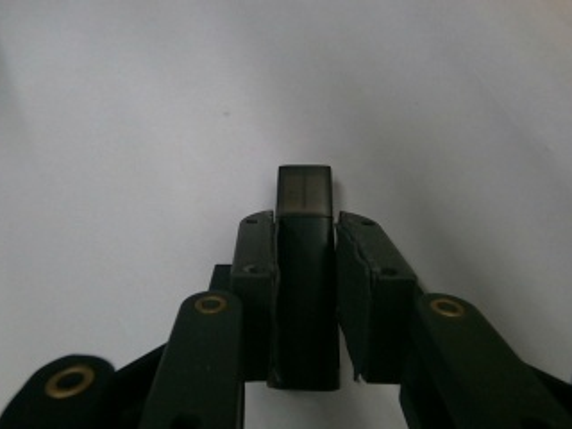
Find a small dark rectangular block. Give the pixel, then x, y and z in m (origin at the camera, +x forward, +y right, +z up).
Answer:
[304,190], at (0.093, 0.004, 0.006)

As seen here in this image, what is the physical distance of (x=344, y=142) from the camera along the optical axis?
12.9cm

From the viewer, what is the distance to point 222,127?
0.427ft

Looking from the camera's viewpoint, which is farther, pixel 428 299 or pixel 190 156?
pixel 190 156

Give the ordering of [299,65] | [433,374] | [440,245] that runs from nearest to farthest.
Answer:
[433,374], [440,245], [299,65]

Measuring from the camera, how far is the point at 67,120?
0.131m

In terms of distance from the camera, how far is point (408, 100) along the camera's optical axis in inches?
5.29

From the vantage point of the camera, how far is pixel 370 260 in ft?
0.242

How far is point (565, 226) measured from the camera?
12.1cm

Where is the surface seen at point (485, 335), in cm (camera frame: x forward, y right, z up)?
(6.0, 3.0, -1.8)

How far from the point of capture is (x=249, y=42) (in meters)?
0.142

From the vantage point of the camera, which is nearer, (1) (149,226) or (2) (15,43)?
(1) (149,226)

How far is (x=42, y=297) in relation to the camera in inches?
4.39

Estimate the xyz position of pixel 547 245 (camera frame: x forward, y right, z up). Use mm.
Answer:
(119, 78, -9)

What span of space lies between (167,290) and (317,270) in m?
0.051

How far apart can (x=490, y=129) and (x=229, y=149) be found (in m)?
0.086

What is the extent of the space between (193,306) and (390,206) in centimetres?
7.6

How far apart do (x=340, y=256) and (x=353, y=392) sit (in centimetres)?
4.2
